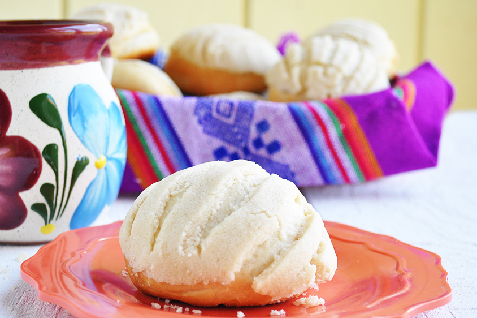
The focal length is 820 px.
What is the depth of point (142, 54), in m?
0.66
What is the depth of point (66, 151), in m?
0.41
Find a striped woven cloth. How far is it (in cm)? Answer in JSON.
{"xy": [291, 132], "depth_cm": 52.0}
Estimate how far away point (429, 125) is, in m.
0.57
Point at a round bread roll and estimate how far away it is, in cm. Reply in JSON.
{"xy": [226, 237], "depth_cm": 33.7}
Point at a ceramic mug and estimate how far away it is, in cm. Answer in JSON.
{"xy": [23, 129], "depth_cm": 40.6}
